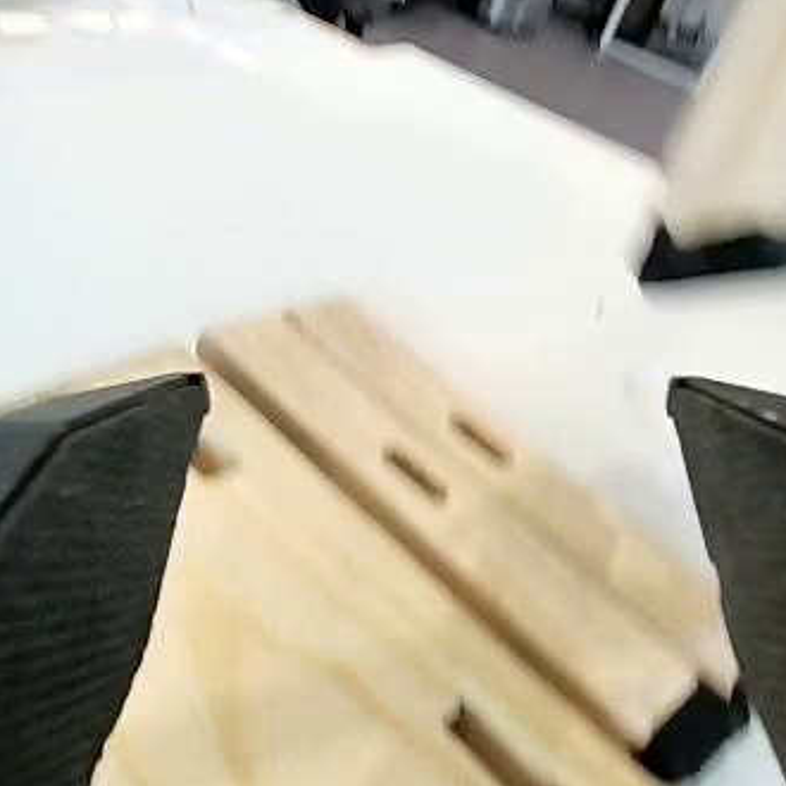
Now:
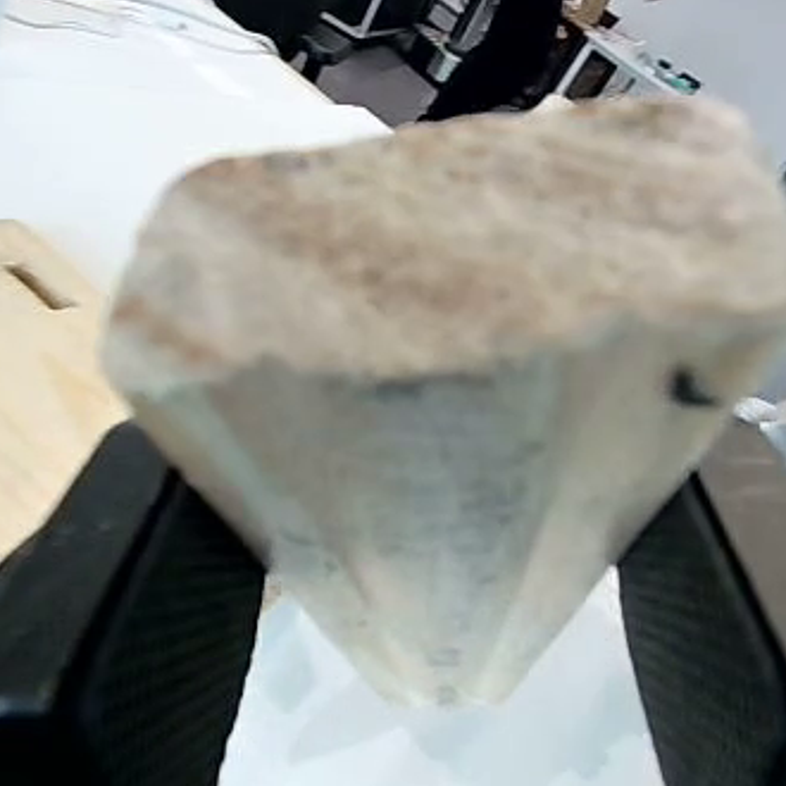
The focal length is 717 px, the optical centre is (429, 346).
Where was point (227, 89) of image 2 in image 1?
[250, 65]
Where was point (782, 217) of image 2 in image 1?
moved
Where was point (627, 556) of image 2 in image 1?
on the gripper
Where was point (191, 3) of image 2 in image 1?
out of view
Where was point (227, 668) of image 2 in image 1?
on the gripper
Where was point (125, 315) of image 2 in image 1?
moved
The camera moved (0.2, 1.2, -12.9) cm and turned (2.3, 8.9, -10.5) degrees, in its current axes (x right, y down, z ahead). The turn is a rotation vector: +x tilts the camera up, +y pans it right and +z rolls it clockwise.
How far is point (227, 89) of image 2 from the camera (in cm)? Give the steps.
Match in image 1: (250, 65)
Lens distortion: small
Without the rotation = (250, 65) rotated by (-2.3, -8.9, 10.5) degrees = (185, 46)
Parallax in y = 46 - 89 = -43 px
Pixels from centre = 46 - 346 = -300 px
Depth = (focal length × move down - pixels from centre × move ahead) / parallax = (717 × 1.2 - (-300) × (-12.9)) / (-43) = (860.4 - 3870) / (-43) = -3009.6 / (-43) = 70.0 cm
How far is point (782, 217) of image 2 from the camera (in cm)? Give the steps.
Match in image 1: it moved, so can't triangulate
Depth ≈ 5.4 cm
